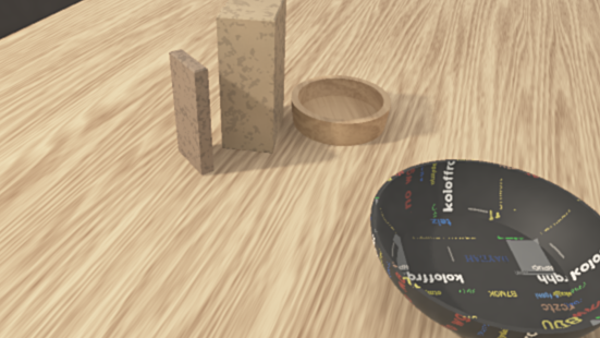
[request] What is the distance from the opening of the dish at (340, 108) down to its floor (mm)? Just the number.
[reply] 12
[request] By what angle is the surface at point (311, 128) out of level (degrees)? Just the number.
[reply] 84
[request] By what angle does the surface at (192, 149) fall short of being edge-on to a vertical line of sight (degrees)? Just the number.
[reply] 0
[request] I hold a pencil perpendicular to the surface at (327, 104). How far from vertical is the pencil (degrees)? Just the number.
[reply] 0
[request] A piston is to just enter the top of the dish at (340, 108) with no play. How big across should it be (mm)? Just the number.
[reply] 51
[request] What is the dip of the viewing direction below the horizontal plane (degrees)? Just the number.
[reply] 36
